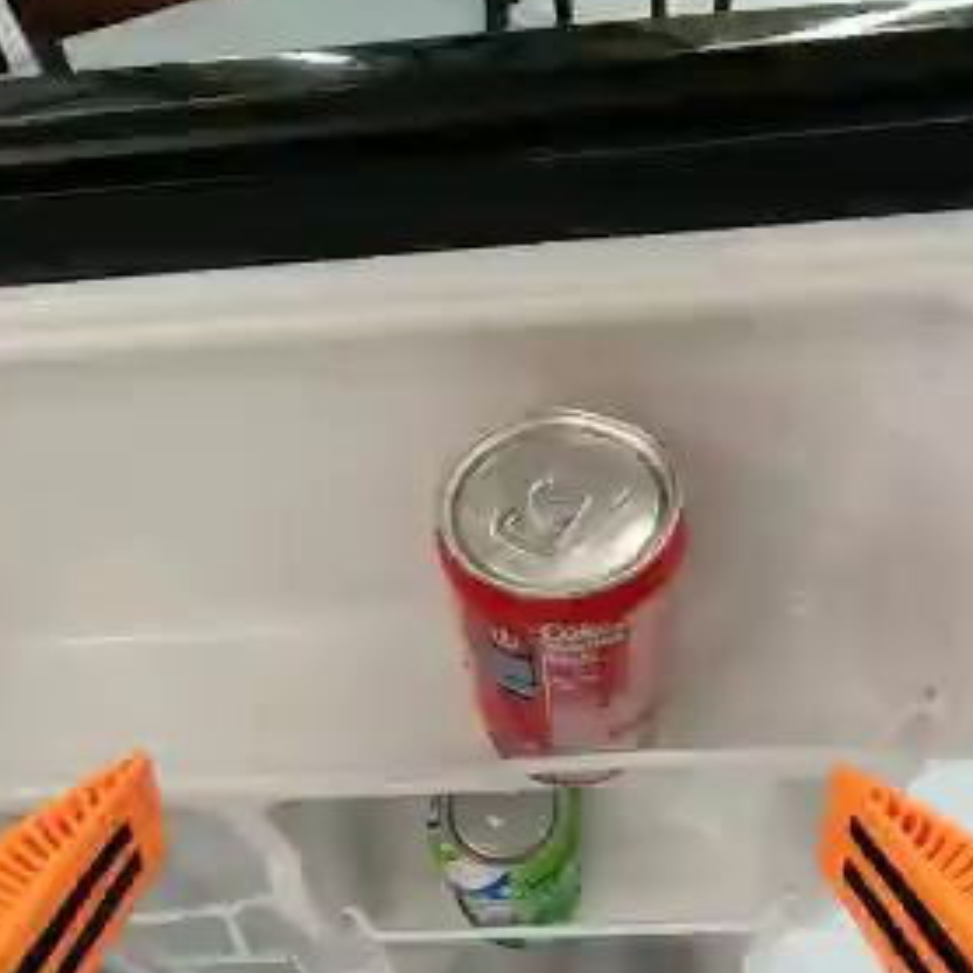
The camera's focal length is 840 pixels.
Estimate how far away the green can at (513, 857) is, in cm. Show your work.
Real size ~ 5.7 cm
Endpoints: (439, 857), (579, 857)
Size in the image = 579 - 439 = 140 px
Distance from the camera = focal length * real size / size in the image = 840 * 5.7 / 140 = 34.2 cm
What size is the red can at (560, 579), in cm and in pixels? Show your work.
Real size ~ 8.8 cm
Endpoints: (560, 411), (560, 750)
Size in the image = 750 - 411 = 339 px
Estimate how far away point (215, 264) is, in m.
0.173
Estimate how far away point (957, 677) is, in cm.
19.8
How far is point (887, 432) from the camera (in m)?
0.207
